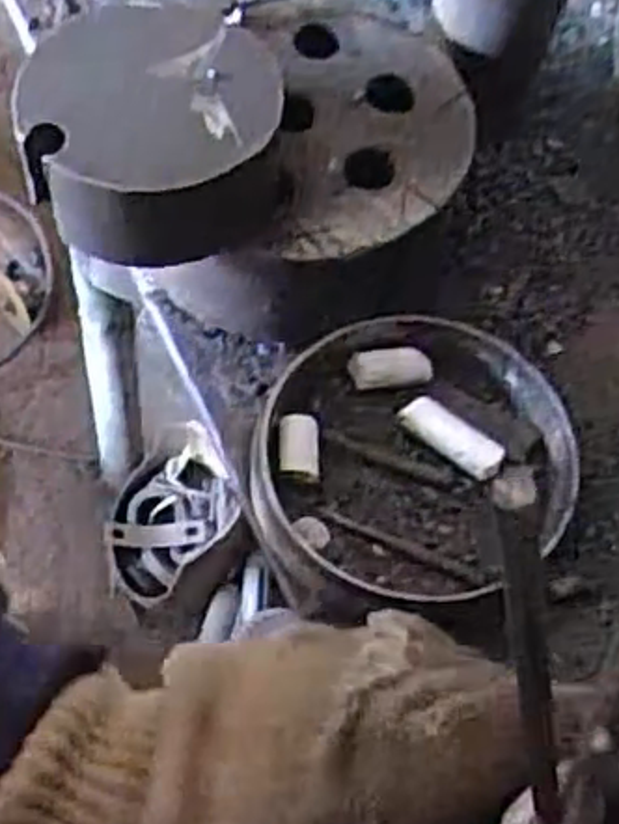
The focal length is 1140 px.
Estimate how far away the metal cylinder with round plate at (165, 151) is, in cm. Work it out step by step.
Opposite edges: (12, 118), (283, 118)
Physical size ≈ 7.7 cm
Size in the image = 283 - 12 = 271 px
Distance = focal length × physical size / size in the image = 1140 × 7.7 / 271 = 32.4 cm
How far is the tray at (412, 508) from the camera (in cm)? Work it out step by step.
Opposite edges: (246, 476), (580, 476)
Physical size ≈ 10.0 cm
Size in the image = 580 - 246 = 334 px
Distance = focal length × physical size / size in the image = 1140 × 10.0 / 334 = 34.1 cm
